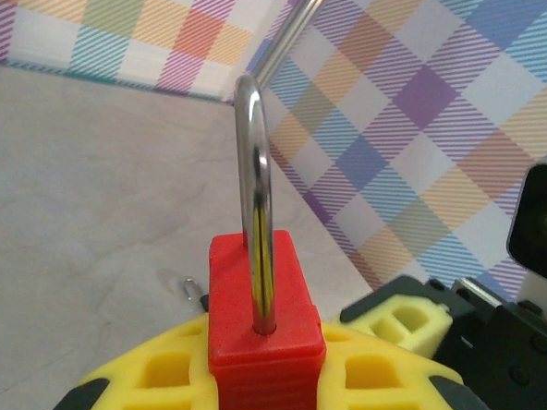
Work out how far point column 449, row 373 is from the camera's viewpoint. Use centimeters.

About 6.4 cm.

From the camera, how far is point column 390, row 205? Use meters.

About 0.744 m.

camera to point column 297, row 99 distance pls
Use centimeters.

About 85.9 cm.

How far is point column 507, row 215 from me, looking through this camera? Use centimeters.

About 62.1 cm.

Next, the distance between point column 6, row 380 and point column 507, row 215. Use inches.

About 27.9 in.

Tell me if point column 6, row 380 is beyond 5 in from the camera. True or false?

True.

